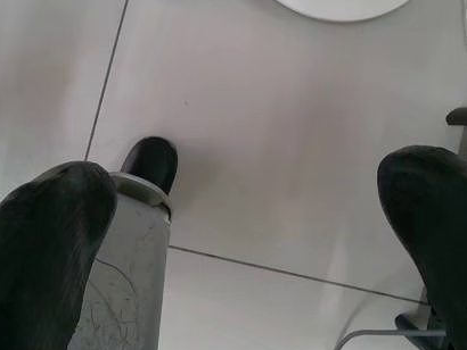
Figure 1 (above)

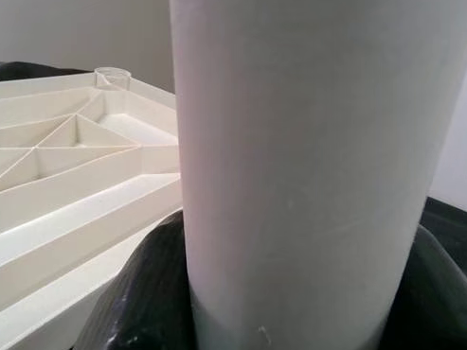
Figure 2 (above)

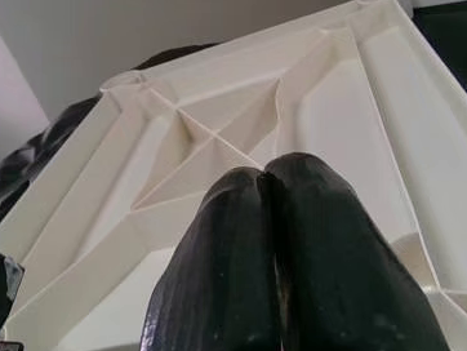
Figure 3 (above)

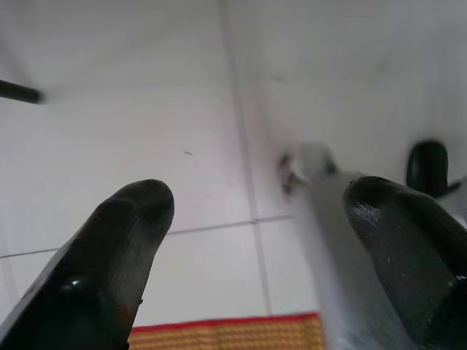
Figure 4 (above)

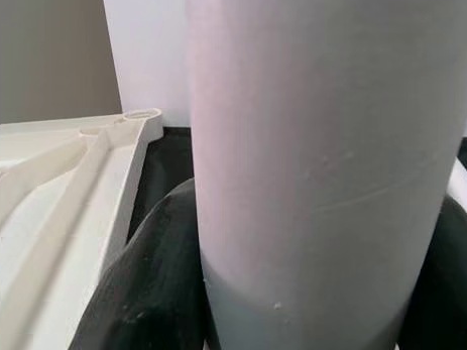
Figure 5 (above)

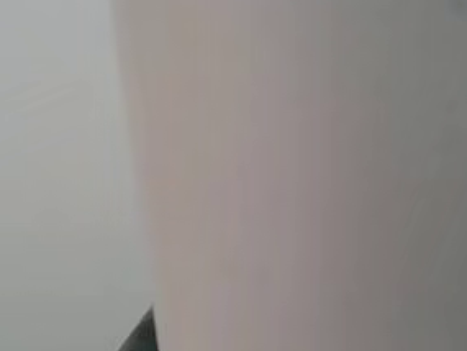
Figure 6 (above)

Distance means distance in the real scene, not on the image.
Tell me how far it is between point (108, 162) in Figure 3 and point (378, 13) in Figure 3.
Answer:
29.5 centimetres.
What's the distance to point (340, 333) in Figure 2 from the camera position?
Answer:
5.7 centimetres.
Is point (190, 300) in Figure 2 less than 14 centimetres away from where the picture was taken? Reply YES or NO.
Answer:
YES.
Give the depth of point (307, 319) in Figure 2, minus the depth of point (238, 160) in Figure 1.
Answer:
-59.5 centimetres.
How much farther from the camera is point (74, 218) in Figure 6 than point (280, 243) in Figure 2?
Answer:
51.4 centimetres.
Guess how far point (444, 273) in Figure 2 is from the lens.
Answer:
6.1 centimetres.
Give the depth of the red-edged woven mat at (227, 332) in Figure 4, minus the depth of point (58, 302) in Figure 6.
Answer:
14.4 centimetres.
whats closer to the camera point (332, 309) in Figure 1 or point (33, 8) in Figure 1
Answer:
Point (33, 8) in Figure 1.
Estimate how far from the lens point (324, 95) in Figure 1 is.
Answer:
66.2 centimetres.
